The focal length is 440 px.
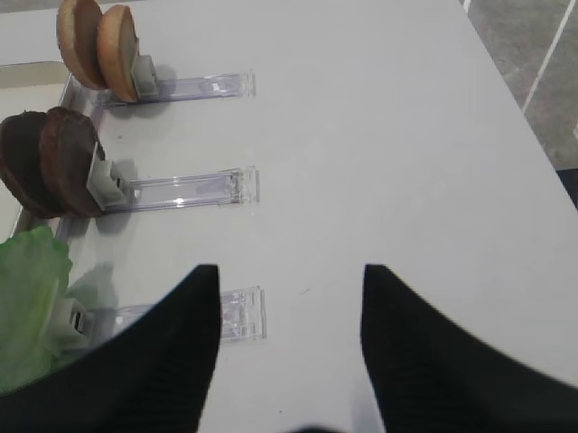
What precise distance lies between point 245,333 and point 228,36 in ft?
1.271

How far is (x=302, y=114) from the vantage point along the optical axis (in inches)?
18.38

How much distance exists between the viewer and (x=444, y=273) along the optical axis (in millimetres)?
348

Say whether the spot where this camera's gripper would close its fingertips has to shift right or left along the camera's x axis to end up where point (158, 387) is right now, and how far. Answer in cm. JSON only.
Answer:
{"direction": "left", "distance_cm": 2.1}

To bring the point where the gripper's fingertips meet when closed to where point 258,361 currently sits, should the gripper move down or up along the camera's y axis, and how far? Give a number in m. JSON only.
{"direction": "down", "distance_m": 0.087}

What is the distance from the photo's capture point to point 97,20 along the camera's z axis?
17.09 inches

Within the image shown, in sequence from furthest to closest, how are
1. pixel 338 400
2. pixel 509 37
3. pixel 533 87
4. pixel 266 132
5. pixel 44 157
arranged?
pixel 509 37
pixel 533 87
pixel 266 132
pixel 44 157
pixel 338 400

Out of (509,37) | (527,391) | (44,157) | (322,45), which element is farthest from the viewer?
(509,37)

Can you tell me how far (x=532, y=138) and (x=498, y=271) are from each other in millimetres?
156

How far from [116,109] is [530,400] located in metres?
0.496

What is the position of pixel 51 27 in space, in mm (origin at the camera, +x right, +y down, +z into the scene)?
(-315, -230, 584)

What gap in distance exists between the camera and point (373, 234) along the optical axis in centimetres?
37.2

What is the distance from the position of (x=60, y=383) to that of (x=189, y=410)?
35 millimetres

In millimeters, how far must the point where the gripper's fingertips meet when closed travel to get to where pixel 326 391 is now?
206

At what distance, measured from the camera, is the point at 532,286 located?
1.110 feet

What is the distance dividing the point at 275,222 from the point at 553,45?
1834mm

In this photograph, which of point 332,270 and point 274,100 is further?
point 274,100

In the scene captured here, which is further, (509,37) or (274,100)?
(509,37)

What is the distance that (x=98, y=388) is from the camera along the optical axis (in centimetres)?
6.3

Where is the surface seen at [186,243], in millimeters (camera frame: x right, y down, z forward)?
(-89, 34, 376)

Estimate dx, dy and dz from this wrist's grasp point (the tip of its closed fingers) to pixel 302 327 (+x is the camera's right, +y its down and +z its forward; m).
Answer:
(0.008, 0.068, 0.204)

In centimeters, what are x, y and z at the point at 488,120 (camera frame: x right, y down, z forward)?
(19.7, -8.3, 44.6)

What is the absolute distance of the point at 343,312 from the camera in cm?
33.3

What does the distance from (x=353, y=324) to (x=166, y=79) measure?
351mm

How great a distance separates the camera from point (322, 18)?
0.573 metres

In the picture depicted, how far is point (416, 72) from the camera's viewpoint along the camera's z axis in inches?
19.55

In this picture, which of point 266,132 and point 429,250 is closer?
point 429,250
